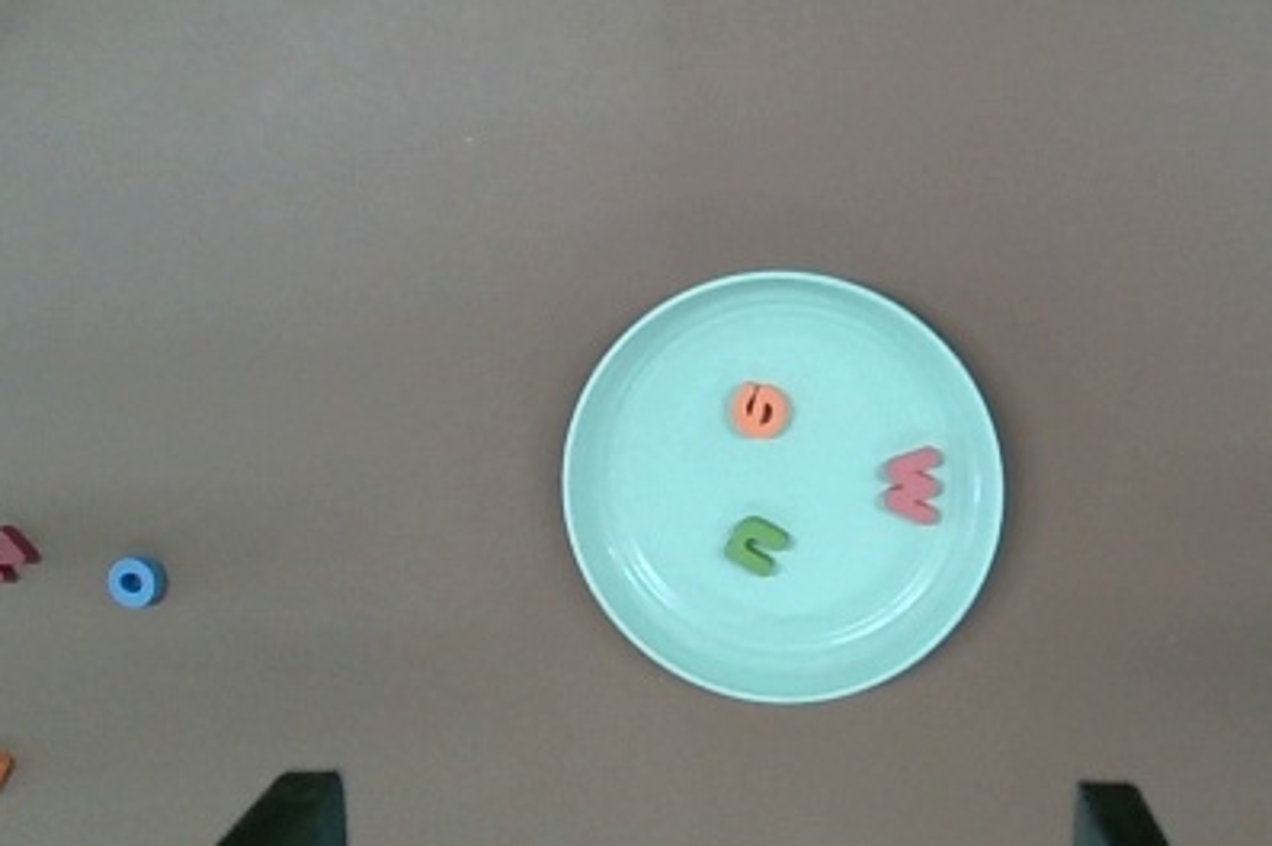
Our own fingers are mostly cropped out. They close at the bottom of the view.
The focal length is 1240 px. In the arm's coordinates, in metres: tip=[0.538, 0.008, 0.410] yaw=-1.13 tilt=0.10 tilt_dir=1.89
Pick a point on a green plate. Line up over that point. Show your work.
Green plate: at (684, 626)
Where the gripper would land: (857, 394)
Gap right in the image ≈ -0.083 m
Gap up in the image ≈ -0.109 m
Image right, in the arm's axes = (cos(yaw), sin(yaw)) = (cos(-1.13), sin(-1.13)) = (0.427, -0.904)
Image up, in the arm's axes = (-sin(yaw), cos(yaw)) = (0.904, 0.427)
Move = gap right * image right + gap up * image up = -0.083 * (0.427, -0.904) + (-0.109) * (0.904, 0.427) = (-0.134, 0.028) m
Goal = tip + move = (0.538, 0.008) + (-0.134, 0.028) = (0.404, 0.036) m
Distance to move = sqrt((-0.134)^2 + 0.028^2) = 0.137 m
Lined up already (within 0.02 m)? 0.137 >= 0.02, so no
